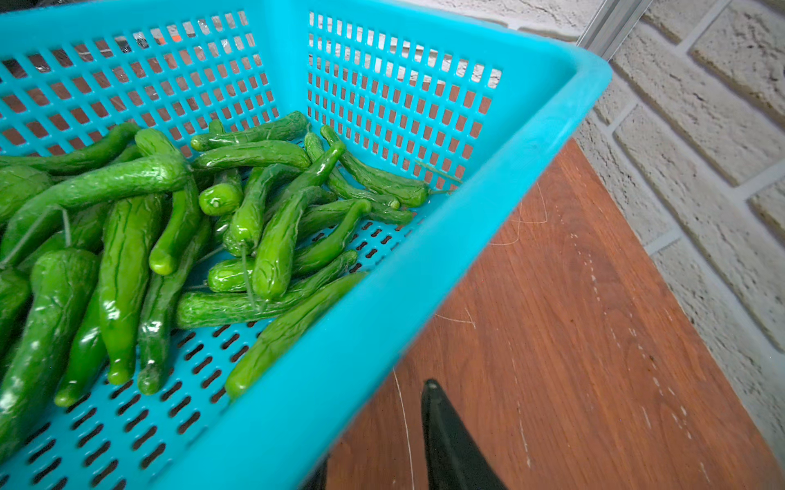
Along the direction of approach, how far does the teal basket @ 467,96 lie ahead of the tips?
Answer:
5.4 inches
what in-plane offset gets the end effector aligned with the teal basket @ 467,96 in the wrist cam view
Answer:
Right by 2.1 inches / up by 3.5 inches
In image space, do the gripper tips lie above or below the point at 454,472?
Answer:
Above
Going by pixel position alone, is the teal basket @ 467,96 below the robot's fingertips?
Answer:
No
